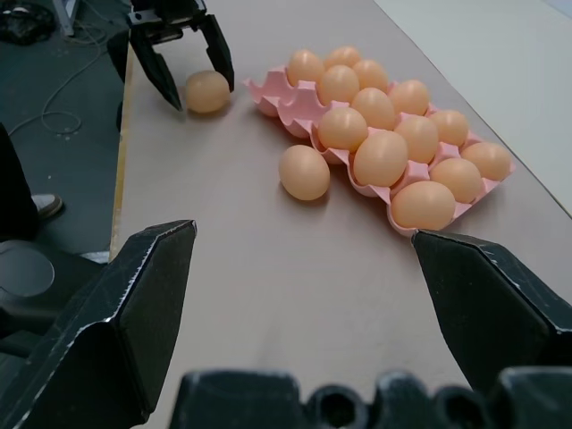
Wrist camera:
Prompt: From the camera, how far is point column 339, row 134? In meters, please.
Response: 0.278 meters

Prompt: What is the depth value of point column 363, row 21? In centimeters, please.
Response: 54.7 centimeters

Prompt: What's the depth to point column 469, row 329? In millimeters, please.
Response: 76 millimeters

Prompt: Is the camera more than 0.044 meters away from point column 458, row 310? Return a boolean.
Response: true

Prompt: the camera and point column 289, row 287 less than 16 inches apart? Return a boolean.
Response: true

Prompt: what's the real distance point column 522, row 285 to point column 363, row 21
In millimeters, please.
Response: 580 millimeters

